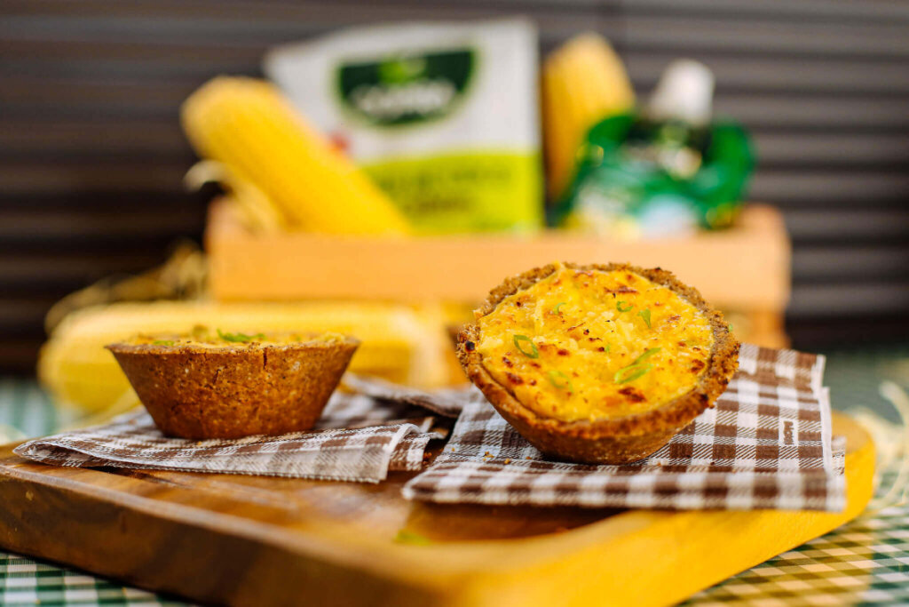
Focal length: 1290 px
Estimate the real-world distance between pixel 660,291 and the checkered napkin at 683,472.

5.9 cm

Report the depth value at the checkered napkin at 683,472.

35.5 cm

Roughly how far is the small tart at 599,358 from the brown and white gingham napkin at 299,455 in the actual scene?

9.1 cm

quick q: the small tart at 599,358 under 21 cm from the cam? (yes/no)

no

